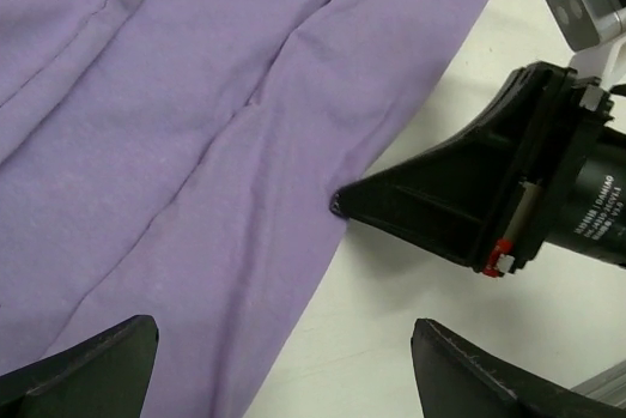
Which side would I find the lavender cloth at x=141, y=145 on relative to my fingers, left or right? Left.
